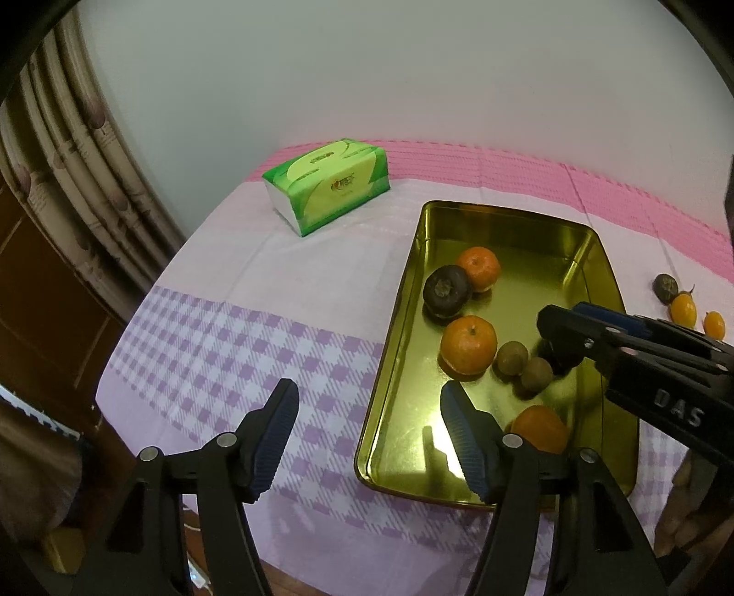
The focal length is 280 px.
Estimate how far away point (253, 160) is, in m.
0.568
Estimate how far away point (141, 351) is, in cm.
25.9
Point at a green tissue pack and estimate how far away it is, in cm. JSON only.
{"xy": [312, 189], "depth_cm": 27.9}
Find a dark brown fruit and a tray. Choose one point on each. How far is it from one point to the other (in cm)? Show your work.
Dark brown fruit: at (447, 290), depth ≈ 20.7 cm
Tray: at (554, 262), depth ≈ 23.8 cm
Difference in the image plane ≈ 13.3 cm
Depth difference = 23.8 − 20.7 = 3.1 cm
Distance = √(difference in the image plane² + depth difference²) = √(13.3² + 3.1²) = 13.7 cm
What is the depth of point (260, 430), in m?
0.080
